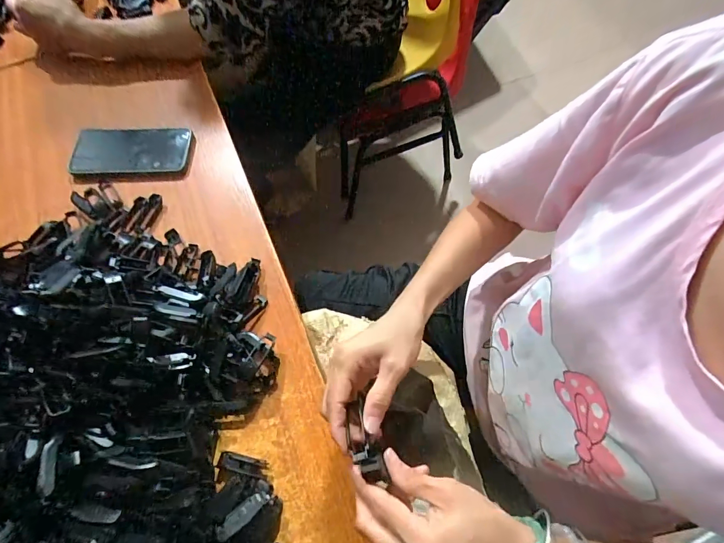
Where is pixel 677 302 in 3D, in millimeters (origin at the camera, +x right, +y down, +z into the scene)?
(162, 16, 197)

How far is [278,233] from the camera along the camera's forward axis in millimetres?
1174

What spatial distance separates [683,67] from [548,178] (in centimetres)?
12.7

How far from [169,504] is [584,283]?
0.382 metres

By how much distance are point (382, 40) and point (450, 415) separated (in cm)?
73.7

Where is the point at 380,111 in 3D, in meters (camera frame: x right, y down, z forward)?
(0.043, -0.371, 0.885)

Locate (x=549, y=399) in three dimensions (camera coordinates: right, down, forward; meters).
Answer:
(0.146, 0.100, 0.299)

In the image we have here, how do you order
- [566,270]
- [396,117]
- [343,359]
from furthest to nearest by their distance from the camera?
[396,117] > [343,359] > [566,270]

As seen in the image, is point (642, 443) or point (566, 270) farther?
point (566, 270)

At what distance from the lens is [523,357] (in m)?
0.332

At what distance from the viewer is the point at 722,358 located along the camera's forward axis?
7.23 inches

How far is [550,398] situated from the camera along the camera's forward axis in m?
0.297

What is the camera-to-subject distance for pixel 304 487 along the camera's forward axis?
372 millimetres

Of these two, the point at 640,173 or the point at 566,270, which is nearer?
the point at 640,173

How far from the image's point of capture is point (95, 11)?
69.4cm

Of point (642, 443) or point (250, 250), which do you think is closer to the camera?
point (642, 443)

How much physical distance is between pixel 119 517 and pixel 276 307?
23.2cm

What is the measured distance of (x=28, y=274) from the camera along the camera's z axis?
0.451 metres

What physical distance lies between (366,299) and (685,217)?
1.358ft

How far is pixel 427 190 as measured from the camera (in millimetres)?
1182

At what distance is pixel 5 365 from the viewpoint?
1.177ft

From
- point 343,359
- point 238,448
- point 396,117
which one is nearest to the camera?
point 343,359

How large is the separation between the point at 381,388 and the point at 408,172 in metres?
0.890
